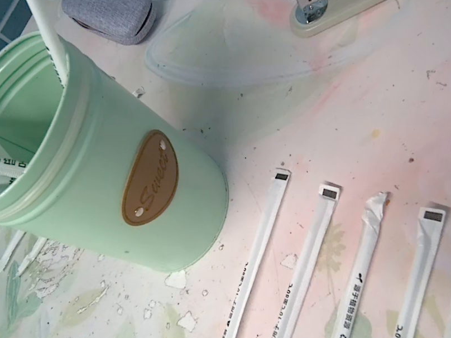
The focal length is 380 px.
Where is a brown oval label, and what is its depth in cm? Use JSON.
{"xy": [152, 177], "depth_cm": 23.4}
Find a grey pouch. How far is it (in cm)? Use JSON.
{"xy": [104, 2], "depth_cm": 43.5}
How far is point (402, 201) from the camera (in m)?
0.252
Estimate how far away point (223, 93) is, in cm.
35.5
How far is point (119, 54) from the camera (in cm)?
45.1
